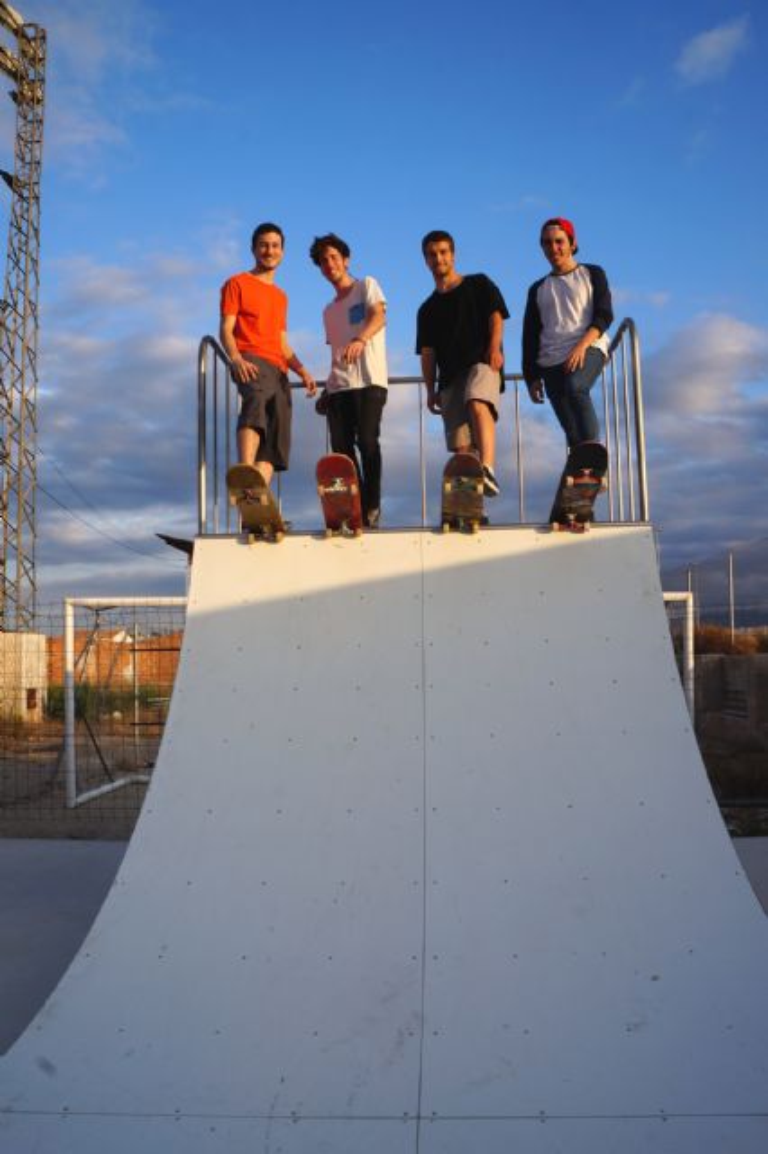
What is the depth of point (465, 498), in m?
3.801
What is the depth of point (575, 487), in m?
3.762
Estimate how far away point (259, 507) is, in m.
3.850
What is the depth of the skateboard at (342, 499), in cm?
387.9
